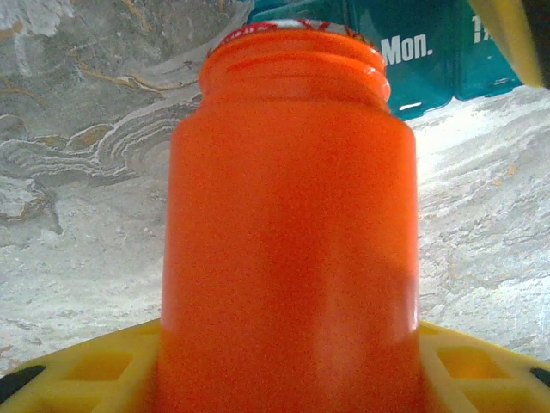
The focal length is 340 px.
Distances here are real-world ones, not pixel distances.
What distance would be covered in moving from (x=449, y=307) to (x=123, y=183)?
6.68 inches

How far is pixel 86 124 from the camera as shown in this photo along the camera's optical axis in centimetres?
11.5

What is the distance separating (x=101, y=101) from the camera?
0.369ft

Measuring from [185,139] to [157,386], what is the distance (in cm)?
4.7

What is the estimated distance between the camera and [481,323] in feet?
0.612

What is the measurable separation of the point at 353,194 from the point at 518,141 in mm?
120

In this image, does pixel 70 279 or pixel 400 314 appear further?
pixel 70 279

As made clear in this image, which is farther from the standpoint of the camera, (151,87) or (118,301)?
(118,301)

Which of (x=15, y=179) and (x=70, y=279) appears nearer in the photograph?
(x=15, y=179)

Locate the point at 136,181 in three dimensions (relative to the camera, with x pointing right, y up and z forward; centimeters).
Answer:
(-5.4, 0.9, 12.7)

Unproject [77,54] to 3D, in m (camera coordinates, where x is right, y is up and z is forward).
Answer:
(-0.064, 0.048, 0.105)

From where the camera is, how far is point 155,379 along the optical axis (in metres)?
0.063

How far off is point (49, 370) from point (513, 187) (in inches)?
6.85

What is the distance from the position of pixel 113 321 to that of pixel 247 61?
0.141 metres

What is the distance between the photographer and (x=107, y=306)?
0.496ft

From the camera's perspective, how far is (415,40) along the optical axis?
0.093 meters

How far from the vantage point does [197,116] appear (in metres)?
0.063

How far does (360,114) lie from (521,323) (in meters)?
0.198

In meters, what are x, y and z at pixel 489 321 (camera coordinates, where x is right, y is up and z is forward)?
(0.118, -0.064, 0.187)

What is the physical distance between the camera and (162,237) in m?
0.138

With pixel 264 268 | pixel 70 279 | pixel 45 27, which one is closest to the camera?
pixel 264 268

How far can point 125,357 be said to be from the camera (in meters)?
0.067

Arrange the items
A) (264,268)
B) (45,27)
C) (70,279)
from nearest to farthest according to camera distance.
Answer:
(264,268)
(45,27)
(70,279)
